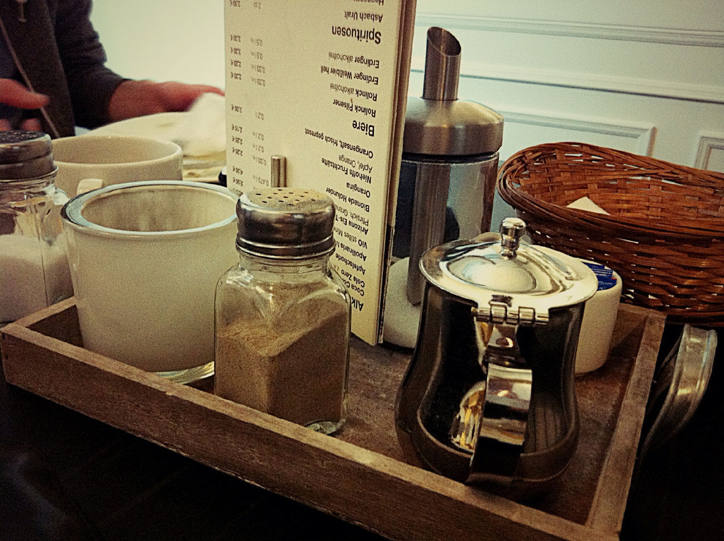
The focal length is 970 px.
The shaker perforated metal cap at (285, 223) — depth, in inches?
about 14.8 in
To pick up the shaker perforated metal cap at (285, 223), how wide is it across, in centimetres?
about 3.7 cm
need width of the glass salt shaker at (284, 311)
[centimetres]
about 5.5 cm
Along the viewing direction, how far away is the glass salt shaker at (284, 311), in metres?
about 0.395 m
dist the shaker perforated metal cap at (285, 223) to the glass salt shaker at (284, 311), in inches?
about 1.6 in
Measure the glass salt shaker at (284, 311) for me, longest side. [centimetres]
about 9.6 cm
